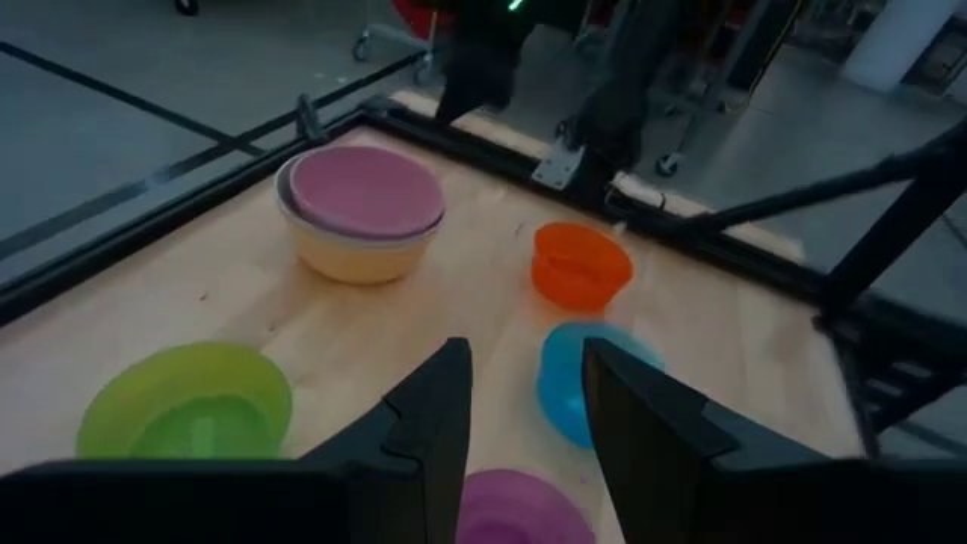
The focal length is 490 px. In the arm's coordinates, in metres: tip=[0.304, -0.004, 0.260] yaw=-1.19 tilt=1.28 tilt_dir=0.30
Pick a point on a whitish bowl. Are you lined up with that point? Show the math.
Whitish bowl: pixel (352, 254)
Where the gripper would land if lowered straight down: below the picture
Offset right in the picture ≈ -0.084 m
Offset up in the picture ≈ 0.296 m
Picture right, in the arm's axes = (cos(yaw), sin(yaw)) = (cos(-1.19), sin(-1.19)) = (0.372, -0.928)
Picture up, in the arm's axes = (-sin(yaw), cos(yaw)) = (0.928, 0.372)
Move = offset right · picture right + offset up · picture up = -0.084 · (0.372, -0.928) + 0.296 · (0.928, 0.372) = (0.243, 0.188) m
New position = tip + move = (0.304, -0.004) + (0.243, 0.188) = (0.547, 0.184) m
Length of the move = √(0.243² + 0.188²) = 0.307 m
Lined up (within 0.02 m)? 0.307 ≥ 0.02, so no
